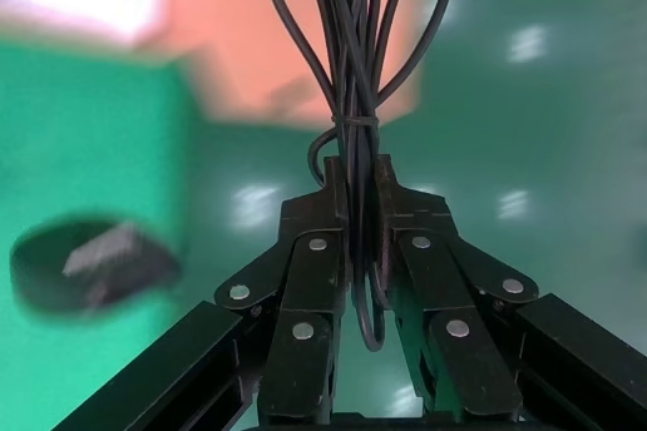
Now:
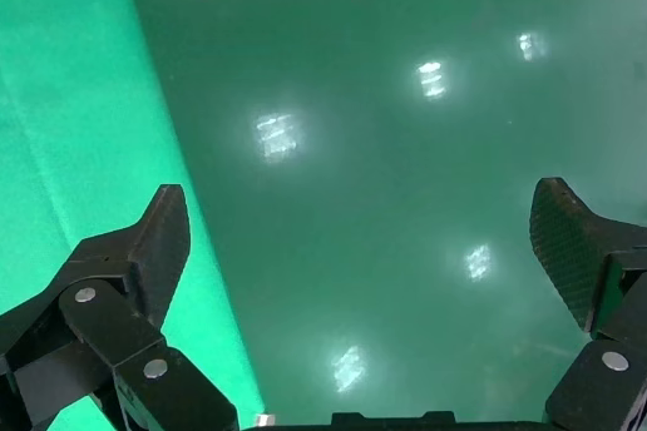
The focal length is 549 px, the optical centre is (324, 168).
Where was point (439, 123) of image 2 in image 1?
hidden
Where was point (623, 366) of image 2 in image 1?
on the gripper
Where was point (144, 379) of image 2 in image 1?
on the gripper
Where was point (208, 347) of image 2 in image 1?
out of view
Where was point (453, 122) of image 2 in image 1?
hidden
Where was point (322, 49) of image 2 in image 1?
hidden
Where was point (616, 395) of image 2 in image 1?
on the gripper
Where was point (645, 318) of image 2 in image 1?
on the gripper
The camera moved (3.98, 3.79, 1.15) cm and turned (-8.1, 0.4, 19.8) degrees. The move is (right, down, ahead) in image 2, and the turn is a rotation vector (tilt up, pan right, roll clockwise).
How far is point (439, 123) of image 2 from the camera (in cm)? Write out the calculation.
In image 1: hidden, so can't triangulate
Depth by eye ≈ 61.0 cm
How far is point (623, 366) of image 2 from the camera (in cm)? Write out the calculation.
In image 1: it moves with the camera, so can't triangulate
Depth by eye ≈ 7.9 cm
